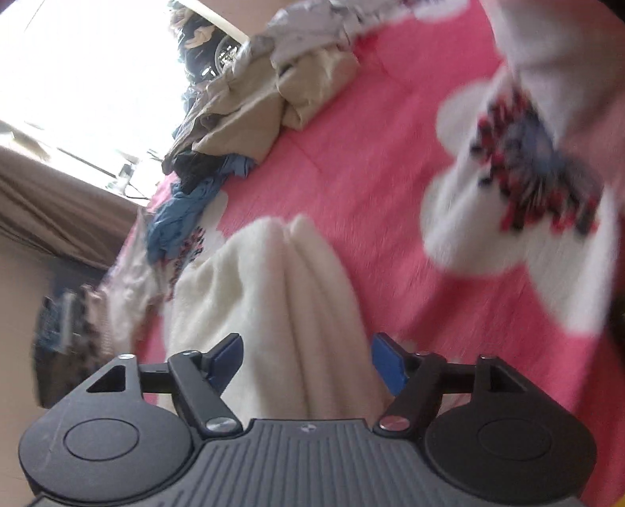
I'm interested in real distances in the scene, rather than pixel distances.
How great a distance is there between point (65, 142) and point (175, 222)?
2524mm

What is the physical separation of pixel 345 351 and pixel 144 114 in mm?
3377

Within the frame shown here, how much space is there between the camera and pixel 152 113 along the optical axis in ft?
8.577

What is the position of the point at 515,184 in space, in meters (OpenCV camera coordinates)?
(0.132, -0.047, 0.159)

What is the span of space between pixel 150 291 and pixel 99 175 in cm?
230.8

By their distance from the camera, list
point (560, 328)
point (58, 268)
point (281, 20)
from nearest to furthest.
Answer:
point (560, 328)
point (281, 20)
point (58, 268)

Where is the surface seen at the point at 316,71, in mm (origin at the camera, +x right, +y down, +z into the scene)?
(6, -246, 351)

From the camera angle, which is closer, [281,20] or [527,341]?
[527,341]

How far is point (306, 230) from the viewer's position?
0.244 meters

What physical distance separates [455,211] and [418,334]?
0.274ft

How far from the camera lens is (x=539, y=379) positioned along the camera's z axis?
0.114 m

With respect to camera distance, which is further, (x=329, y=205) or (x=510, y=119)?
(x=329, y=205)

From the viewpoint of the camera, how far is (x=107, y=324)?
0.579 meters

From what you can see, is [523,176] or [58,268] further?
[58,268]

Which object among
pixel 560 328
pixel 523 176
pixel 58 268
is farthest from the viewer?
pixel 58 268

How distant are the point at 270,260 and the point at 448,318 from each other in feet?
0.392

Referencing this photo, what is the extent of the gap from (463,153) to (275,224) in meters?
0.150

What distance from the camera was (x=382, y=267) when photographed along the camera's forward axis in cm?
21.0

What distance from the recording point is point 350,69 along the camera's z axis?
32.9 centimetres

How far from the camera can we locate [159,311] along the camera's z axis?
1.509 feet

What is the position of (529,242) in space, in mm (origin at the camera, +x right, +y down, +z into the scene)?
(130, -8, 146)

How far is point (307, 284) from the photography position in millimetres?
200

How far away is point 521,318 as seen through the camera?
134 millimetres
